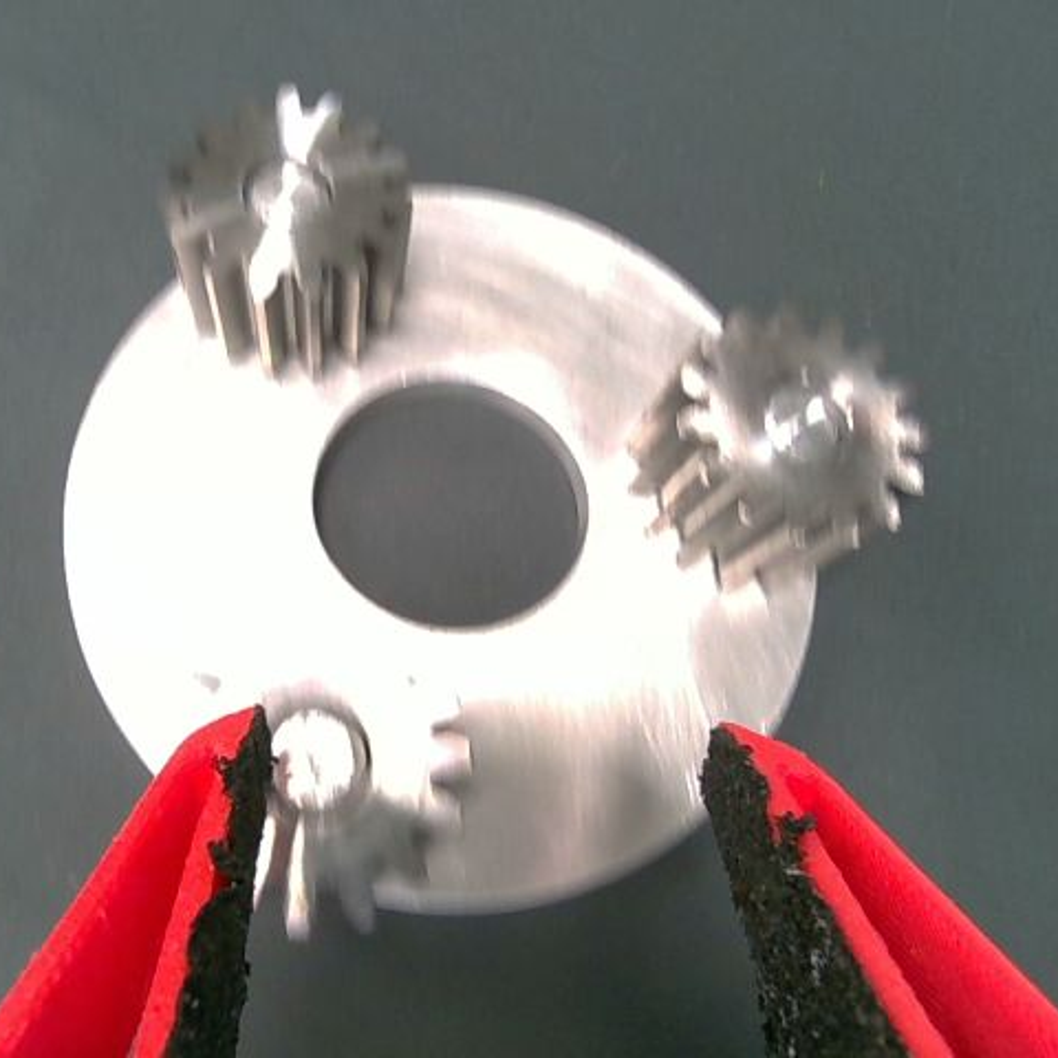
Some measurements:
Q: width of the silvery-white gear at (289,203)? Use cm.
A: 4.0
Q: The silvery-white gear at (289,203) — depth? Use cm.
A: 14.1
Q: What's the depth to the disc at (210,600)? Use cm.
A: 14.5
